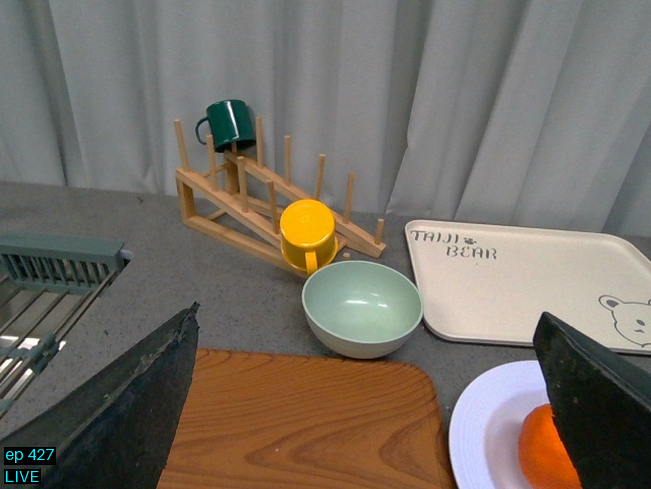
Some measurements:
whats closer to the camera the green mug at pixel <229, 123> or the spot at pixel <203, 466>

The spot at pixel <203, 466>

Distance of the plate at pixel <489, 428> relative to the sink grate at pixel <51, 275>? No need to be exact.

656 millimetres

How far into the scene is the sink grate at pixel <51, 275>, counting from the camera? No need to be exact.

639 millimetres

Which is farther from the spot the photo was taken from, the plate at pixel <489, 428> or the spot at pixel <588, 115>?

The spot at pixel <588, 115>

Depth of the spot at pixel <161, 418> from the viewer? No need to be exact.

82 millimetres

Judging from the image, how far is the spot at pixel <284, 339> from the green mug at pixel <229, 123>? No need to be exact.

372 millimetres

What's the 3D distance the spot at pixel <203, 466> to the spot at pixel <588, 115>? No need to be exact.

705 millimetres

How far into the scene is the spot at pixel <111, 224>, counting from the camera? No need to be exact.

683 millimetres

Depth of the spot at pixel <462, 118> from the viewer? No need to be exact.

649 millimetres

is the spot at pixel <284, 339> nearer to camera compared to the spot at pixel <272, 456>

No

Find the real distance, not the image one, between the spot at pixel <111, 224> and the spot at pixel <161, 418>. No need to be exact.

689 millimetres

